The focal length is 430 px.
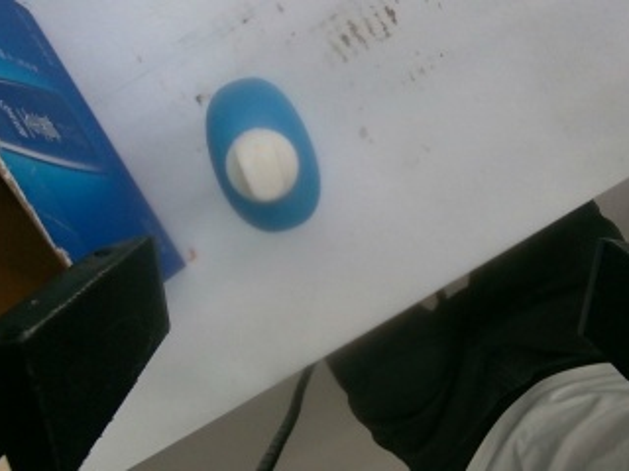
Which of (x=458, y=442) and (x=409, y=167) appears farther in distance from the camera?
(x=458, y=442)

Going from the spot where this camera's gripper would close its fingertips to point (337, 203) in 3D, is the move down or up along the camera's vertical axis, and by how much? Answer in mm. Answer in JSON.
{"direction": "up", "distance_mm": 37}

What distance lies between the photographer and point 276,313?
400mm

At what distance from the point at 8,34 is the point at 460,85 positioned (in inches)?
13.68

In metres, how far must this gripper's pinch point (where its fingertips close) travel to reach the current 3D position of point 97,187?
0.253

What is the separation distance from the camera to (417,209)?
15.46 inches

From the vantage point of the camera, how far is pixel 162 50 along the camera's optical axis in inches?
14.34

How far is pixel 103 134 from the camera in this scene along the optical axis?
1.191ft

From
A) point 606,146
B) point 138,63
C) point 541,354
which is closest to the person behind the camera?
point 138,63

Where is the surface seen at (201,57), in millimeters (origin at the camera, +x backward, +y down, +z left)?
(-367, -152, 96)

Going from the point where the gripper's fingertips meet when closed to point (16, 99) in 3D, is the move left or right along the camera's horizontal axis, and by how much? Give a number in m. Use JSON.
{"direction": "left", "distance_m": 0.189}

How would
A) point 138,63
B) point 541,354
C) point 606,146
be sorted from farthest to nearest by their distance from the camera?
1. point 541,354
2. point 606,146
3. point 138,63

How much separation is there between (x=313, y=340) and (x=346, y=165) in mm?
167

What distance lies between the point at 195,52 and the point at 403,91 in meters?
0.183

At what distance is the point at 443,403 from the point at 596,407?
0.163 meters

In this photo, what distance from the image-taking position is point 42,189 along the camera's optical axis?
0.233 meters

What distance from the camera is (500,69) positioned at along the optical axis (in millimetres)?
378

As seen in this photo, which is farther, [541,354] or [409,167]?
[541,354]

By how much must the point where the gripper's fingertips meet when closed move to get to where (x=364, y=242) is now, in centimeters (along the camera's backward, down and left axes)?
(-28.2, -0.1, -3.3)

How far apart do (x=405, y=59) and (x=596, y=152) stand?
0.203m

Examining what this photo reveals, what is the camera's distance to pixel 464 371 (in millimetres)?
505

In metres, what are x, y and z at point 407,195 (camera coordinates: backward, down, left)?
(-0.390, -0.037, -0.086)

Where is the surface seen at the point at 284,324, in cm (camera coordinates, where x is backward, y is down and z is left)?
(-40.2, 8.4, 2.8)

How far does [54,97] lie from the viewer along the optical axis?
30.7 centimetres

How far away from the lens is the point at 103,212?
0.951ft

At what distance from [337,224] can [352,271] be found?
1.84 inches

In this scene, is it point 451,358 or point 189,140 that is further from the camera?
point 451,358
